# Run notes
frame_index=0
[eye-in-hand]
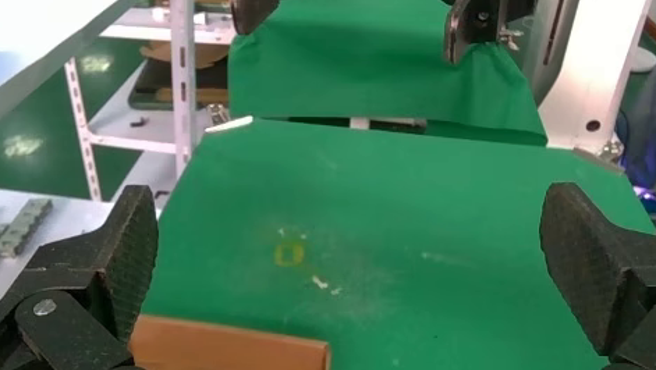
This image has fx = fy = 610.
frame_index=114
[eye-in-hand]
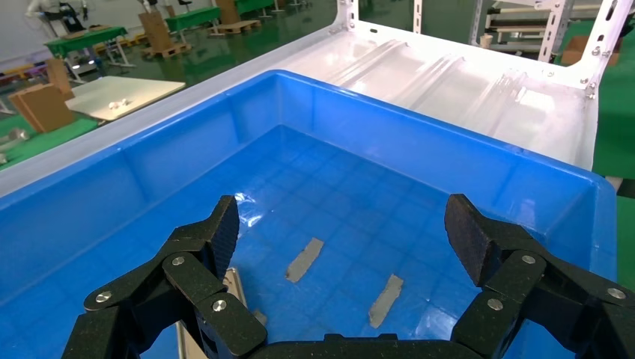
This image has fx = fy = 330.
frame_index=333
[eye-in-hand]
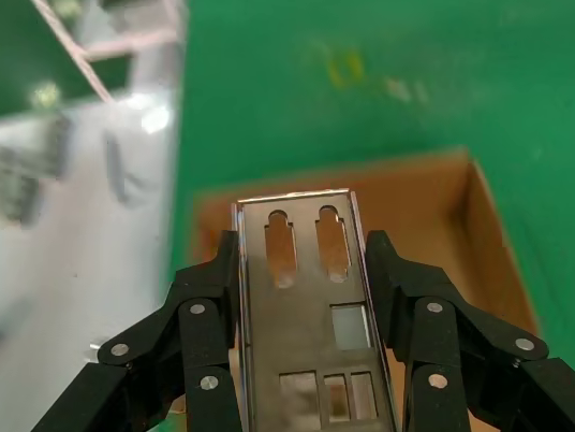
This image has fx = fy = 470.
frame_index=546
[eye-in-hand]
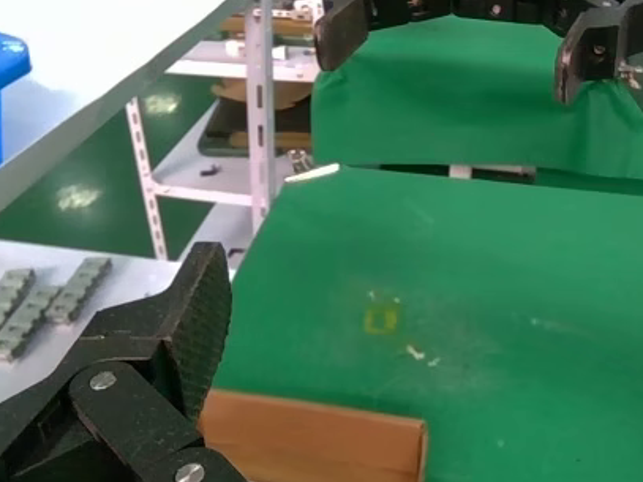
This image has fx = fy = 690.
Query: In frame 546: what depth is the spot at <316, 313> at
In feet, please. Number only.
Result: 2.2
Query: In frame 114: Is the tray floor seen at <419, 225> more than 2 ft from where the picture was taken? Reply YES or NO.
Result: NO.
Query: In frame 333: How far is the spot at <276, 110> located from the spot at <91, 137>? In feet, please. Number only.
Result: 1.0
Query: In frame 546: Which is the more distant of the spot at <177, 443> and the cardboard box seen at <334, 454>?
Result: cardboard box seen at <334, 454>
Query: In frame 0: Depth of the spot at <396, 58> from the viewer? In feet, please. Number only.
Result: 4.3
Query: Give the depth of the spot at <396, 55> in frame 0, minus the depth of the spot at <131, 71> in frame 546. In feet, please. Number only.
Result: 2.8
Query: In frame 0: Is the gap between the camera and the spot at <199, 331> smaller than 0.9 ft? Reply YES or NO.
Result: NO.
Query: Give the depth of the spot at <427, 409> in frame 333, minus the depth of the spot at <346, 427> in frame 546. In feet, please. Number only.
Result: -1.4
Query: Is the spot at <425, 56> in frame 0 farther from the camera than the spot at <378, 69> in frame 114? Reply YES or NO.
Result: YES.
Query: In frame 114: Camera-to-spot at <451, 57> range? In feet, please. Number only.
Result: 2.0
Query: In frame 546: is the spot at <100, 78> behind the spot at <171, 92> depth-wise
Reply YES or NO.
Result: NO.
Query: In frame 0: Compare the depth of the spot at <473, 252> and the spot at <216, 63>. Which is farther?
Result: spot at <216, 63>
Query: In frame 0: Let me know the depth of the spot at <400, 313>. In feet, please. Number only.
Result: 2.0
